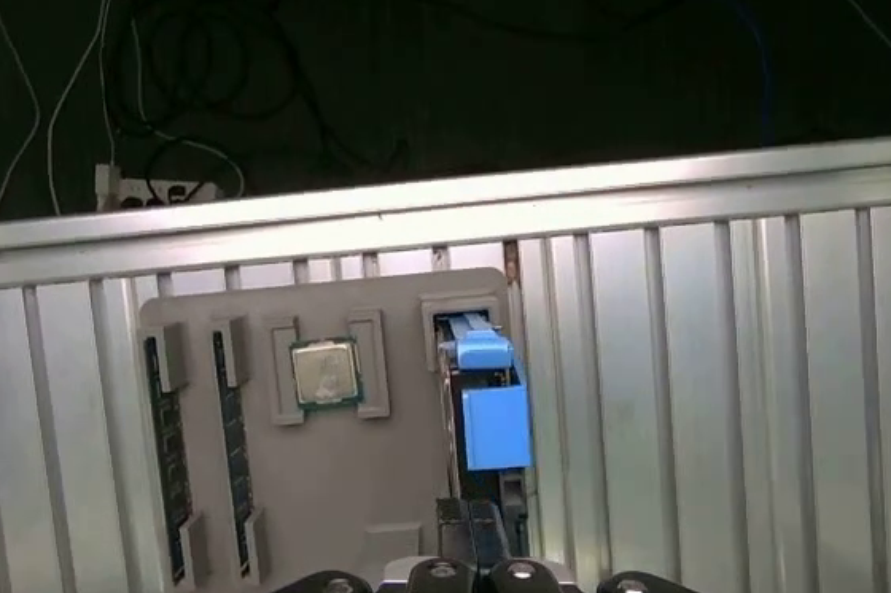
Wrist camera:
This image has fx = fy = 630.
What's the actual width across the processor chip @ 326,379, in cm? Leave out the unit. 3.5
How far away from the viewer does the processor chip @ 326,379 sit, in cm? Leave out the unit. 34.3
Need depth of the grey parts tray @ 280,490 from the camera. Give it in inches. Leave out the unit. 14.2
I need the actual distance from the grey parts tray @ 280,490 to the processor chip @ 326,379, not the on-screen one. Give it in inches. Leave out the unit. 3.0
